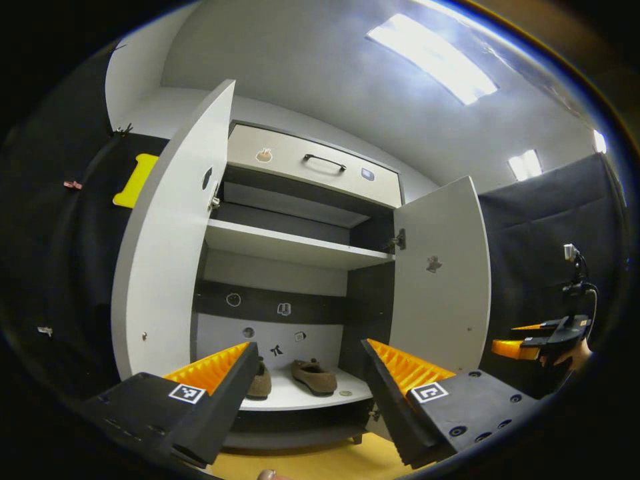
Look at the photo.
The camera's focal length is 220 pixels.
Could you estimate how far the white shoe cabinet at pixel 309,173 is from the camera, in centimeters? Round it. It's about 50 centimeters away.
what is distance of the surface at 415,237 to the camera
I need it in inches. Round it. Maybe 18 inches.
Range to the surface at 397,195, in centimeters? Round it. 59 centimeters.
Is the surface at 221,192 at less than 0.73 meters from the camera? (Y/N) Y
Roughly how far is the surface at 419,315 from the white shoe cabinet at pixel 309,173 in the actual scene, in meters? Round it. 0.44 meters
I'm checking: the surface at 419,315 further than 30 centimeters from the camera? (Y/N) Y
